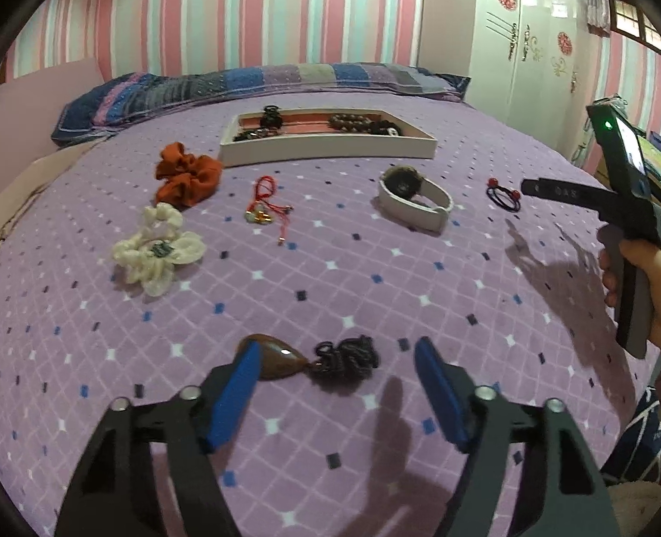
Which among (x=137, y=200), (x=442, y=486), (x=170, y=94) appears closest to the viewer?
(x=442, y=486)

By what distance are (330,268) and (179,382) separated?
126mm

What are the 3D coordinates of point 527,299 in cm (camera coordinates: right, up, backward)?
(16.0, -2.5, -17.2)

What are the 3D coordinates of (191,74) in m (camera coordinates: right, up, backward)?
(-0.911, 1.256, -1.197)

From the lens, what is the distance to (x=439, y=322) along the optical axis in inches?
6.19

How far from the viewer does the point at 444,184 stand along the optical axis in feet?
1.001

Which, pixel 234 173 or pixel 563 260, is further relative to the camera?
pixel 234 173

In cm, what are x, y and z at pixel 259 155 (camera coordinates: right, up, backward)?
(-9.8, 15.6, -33.5)

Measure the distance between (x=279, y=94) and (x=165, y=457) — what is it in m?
1.206

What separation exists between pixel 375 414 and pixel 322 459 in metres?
0.036

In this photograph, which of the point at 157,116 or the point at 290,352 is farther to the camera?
the point at 157,116

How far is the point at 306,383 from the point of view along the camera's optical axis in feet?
0.437

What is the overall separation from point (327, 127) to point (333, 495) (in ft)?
1.850

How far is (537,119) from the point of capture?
133.4cm

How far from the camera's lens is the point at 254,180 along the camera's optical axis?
0.294 meters

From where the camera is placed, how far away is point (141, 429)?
0.053 metres

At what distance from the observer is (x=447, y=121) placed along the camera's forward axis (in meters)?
0.679

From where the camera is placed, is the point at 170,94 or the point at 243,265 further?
the point at 170,94

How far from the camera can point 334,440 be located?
0.112 m

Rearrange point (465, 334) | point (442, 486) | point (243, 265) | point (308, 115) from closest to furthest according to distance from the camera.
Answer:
1. point (442, 486)
2. point (465, 334)
3. point (243, 265)
4. point (308, 115)

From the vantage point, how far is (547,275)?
0.632 ft

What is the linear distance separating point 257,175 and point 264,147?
54 mm

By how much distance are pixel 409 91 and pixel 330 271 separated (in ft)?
4.460
